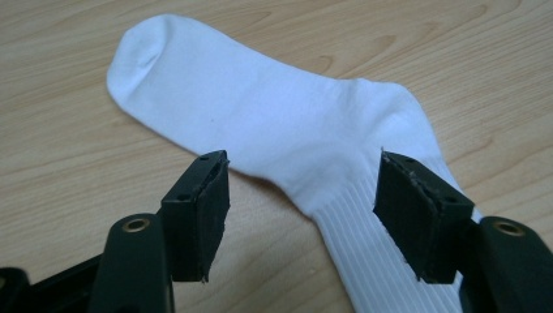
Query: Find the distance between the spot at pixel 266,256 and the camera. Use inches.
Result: About 5.0in from the camera.
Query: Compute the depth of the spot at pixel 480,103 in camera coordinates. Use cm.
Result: Maybe 16.7cm.
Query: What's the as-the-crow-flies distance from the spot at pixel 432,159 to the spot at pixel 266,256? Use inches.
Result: Roughly 3.8in.
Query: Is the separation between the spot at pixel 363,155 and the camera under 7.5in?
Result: yes
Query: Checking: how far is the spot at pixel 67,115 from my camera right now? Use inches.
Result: It's about 6.6in away.
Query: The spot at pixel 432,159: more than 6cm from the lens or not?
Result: yes
